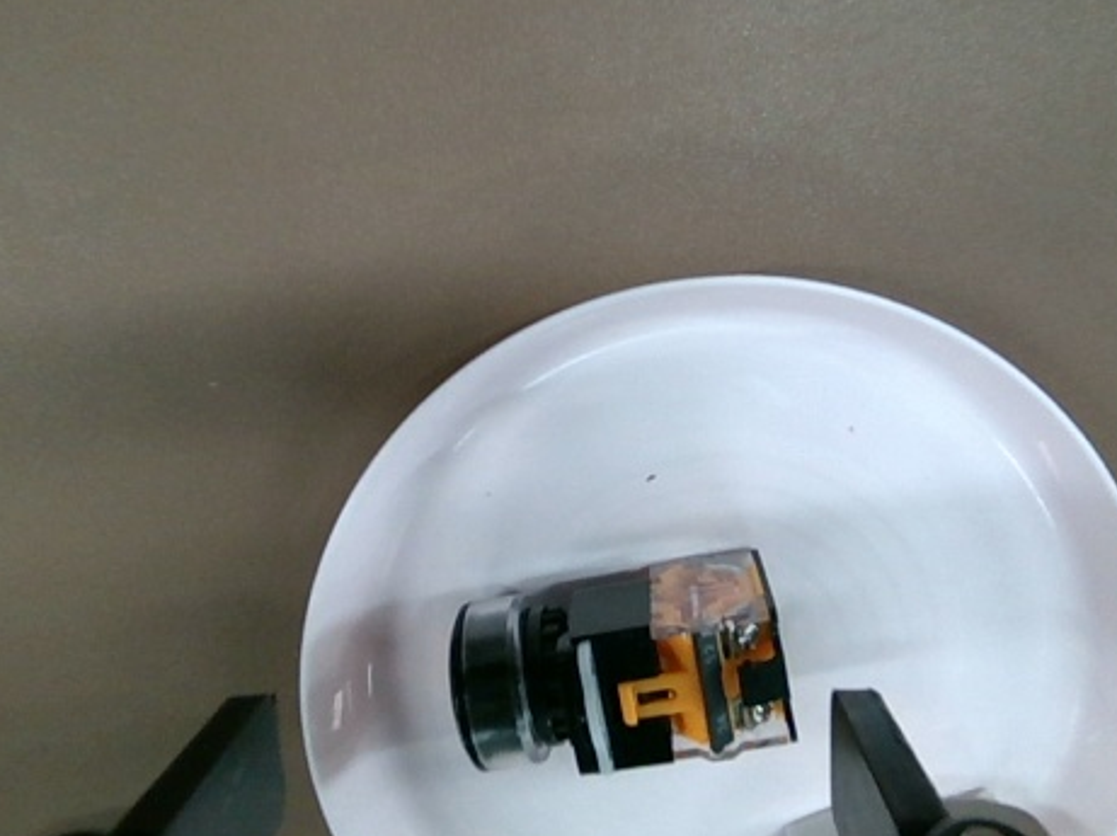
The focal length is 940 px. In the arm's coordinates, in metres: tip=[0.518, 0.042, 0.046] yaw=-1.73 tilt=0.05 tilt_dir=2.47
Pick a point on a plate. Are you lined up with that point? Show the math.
Plate: at (941, 531)
Going straight down, the gripper lands at: (561, 658)
Error right in the image ≈ 0.084 m
Error up in the image ≈ 0.014 m
Image right, in the arm's axes = (cos(yaw), sin(yaw)) = (cos(-1.73), sin(-1.73)) = (-0.159, -0.987)
Image up, in the arm's axes = (-sin(yaw), cos(yaw)) = (0.987, -0.159)
Move = error right × image right + error up × image up = 0.084 × (-0.159, -0.987) + 0.014 × (0.987, -0.159) = (0.000, -0.085) m
Goal = tip + move = (0.518, 0.042) + (0.000, -0.085) = (0.518, -0.043) m
Distance to move = √(0.000² + (-0.085)²) = 0.085 m
Lined up (within 0.02 m)? 0.085 ≥ 0.02, so no
